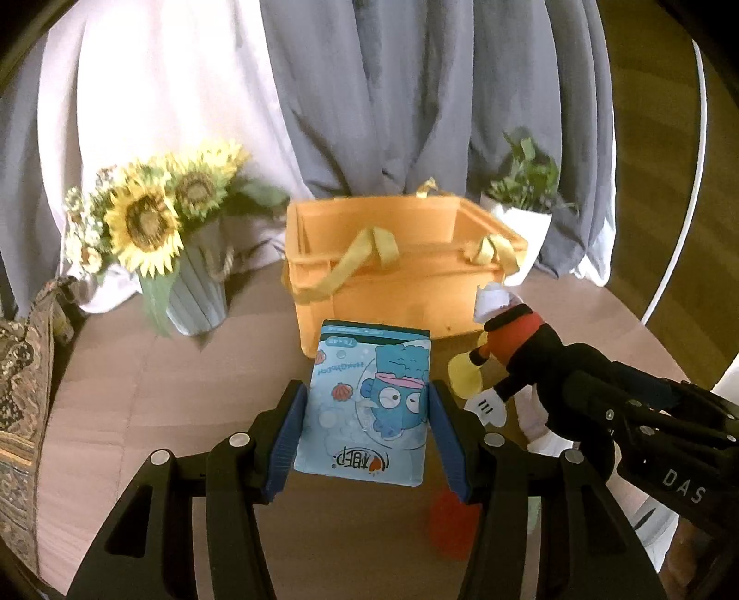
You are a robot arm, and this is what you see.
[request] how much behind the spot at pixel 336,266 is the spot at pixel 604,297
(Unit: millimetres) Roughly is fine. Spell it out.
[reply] two hundred sixteen millimetres
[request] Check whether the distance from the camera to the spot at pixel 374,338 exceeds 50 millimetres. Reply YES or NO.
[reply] YES
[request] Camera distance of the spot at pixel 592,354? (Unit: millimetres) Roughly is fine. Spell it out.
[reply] one hundred twenty-eight millimetres
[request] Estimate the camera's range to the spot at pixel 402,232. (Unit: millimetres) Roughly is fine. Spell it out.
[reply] four hundred forty-six millimetres
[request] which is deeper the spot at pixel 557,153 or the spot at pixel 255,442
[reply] the spot at pixel 557,153
